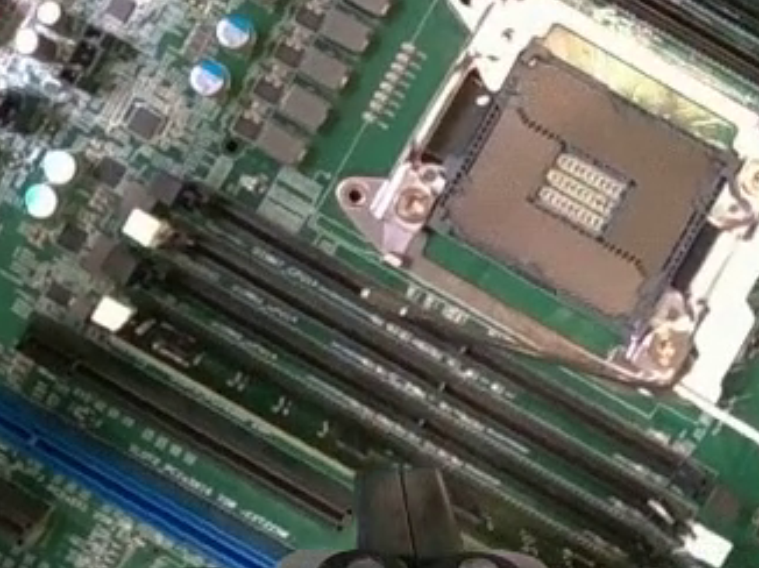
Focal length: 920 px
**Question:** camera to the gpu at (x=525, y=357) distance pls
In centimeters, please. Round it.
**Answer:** No gpu in this image.

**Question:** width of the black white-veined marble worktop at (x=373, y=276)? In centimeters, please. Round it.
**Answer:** No black white-veined marble worktop in view.

